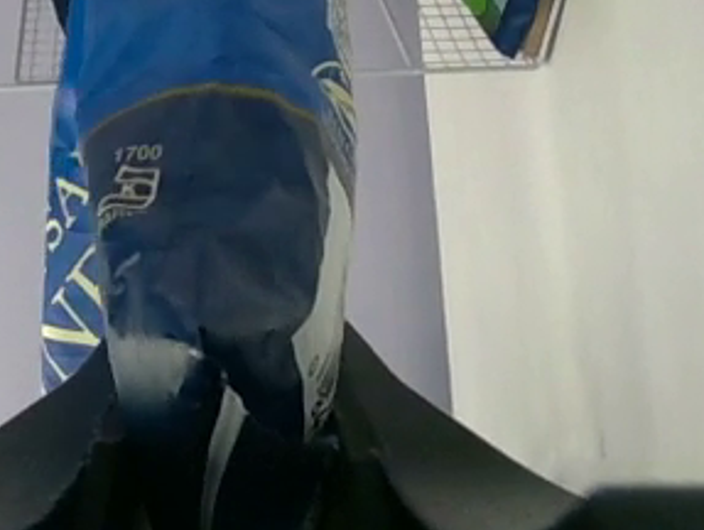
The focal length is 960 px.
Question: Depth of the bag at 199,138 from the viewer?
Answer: 0.102 m

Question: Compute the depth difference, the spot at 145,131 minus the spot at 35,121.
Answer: -0.701 m

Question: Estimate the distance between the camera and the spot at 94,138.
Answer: 0.106 m

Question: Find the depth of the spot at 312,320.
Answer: 0.099 m

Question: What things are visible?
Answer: A blue plastic package, dark gripper fingers, parts of a wire rack or basket, and part of a green and blue item at the top are visible.

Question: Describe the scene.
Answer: A shiny blue plastic package with pale lettering fills much of the left and center of the view, with dark gripper fingers at its lower end. Behind it are pale surfaces and parts of a wire rack or basket along the top. Part of a green and blue item shows at the upper right.

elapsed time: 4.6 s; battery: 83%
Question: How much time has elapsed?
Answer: The elapsed time is 4.6 seconds.

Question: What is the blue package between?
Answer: The dark gripper fingers

